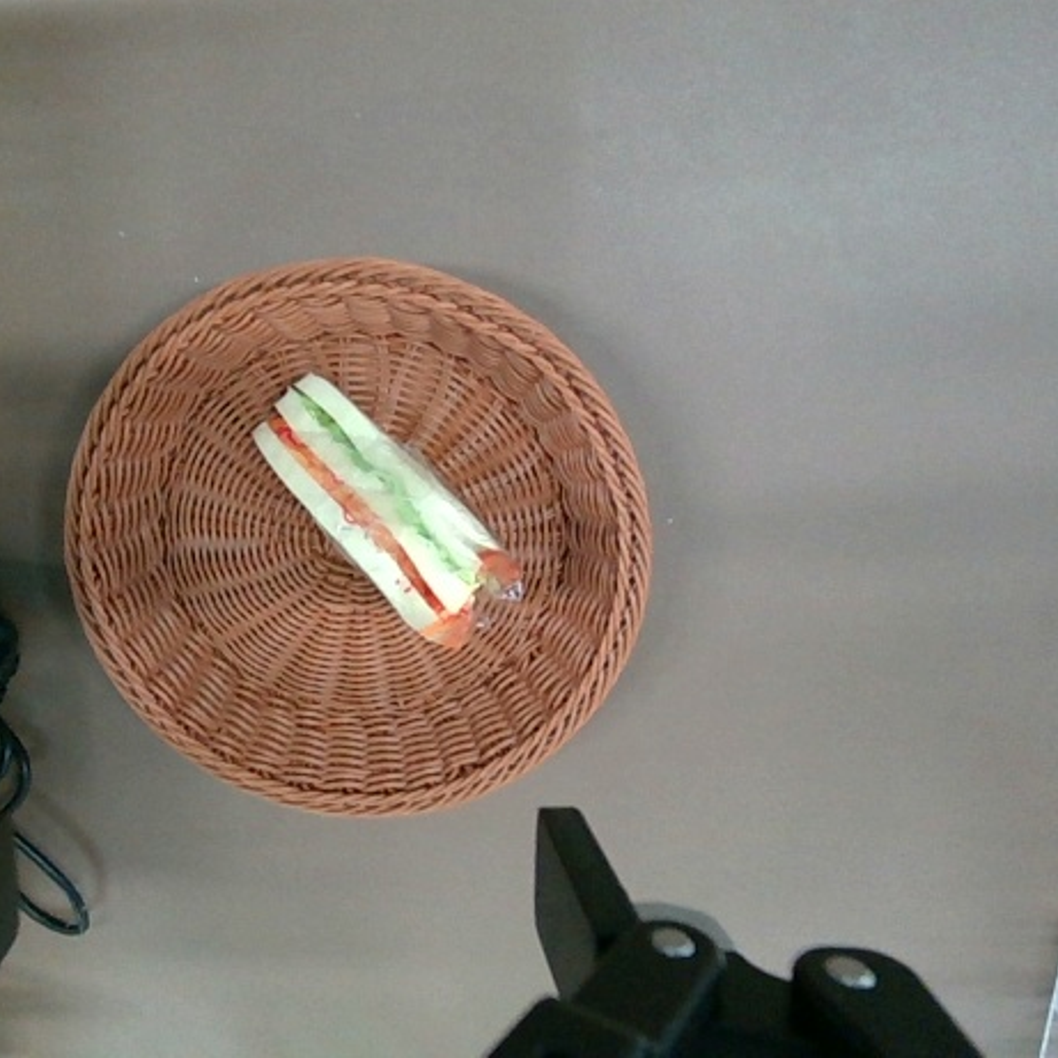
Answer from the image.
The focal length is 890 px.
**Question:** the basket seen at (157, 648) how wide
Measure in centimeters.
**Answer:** 28.9cm

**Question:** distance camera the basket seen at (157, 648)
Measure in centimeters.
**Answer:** 48.3cm

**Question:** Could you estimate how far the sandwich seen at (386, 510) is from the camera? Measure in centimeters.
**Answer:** 38.3cm

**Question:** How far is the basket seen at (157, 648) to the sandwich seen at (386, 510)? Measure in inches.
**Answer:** 7.0in

